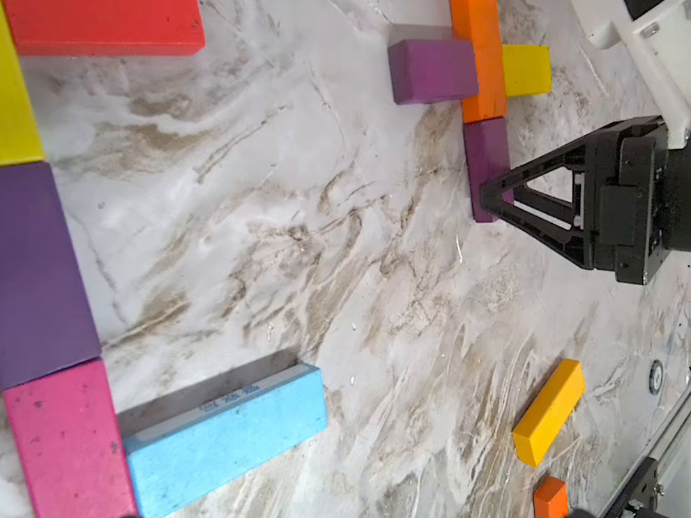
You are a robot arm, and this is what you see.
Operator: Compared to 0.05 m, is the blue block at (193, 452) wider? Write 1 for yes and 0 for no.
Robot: 0
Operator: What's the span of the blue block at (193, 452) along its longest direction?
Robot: 0.083 m
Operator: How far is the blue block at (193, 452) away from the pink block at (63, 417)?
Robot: 0.048 m
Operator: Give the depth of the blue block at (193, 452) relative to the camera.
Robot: 0.180 m
